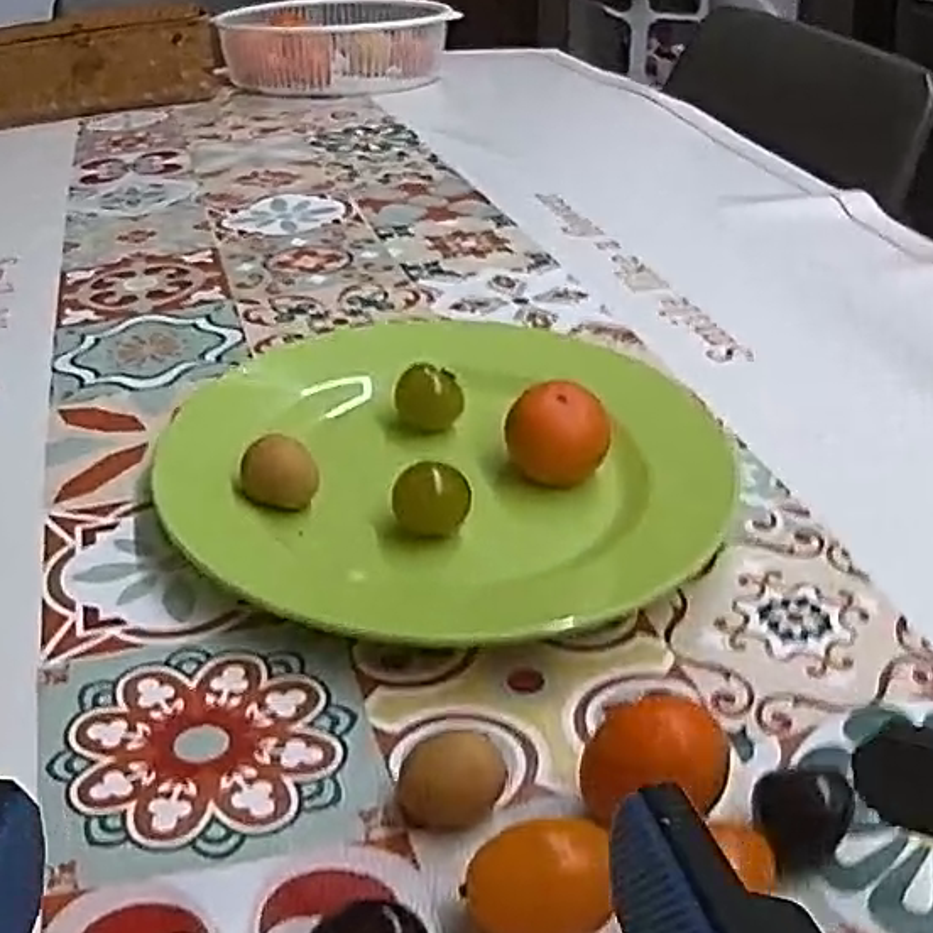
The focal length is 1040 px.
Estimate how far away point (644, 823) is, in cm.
10.9
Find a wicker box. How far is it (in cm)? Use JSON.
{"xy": [136, 56], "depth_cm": 97.5}
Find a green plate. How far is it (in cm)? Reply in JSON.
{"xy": [540, 560], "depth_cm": 35.3}
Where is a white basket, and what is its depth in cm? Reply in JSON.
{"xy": [286, 48], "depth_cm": 97.4}
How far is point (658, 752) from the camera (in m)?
0.241
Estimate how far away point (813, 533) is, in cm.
36.4
